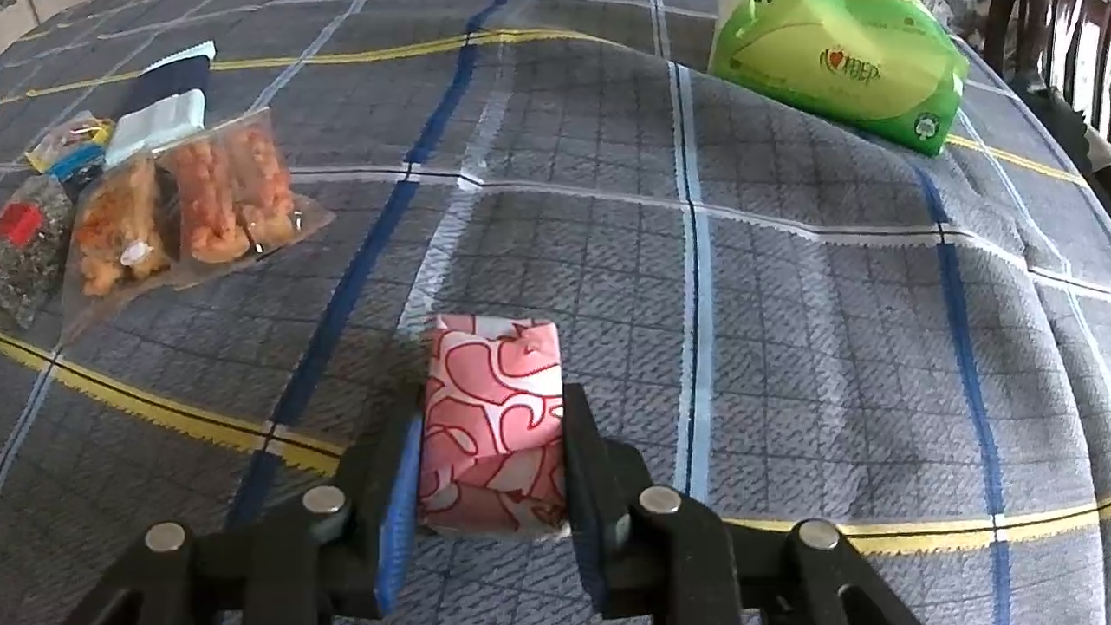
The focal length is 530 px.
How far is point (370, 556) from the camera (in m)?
0.065
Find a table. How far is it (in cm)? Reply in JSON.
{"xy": [803, 283], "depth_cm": 14.9}
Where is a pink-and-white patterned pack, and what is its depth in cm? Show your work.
Location: (496, 422)
Edges: (424, 422), (562, 428)
Span in pixels = √((562 - 424)² + (428 - 422)²) = 138 px
Physical span ≈ 2.8 cm
Distance from the camera = focal length · physical span / span in pixels = 530 · 2.8 / 138 = 10.8 cm
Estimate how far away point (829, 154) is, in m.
0.175
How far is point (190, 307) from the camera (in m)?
0.157
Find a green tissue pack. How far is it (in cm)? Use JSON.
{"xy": [838, 62], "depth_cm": 19.3}
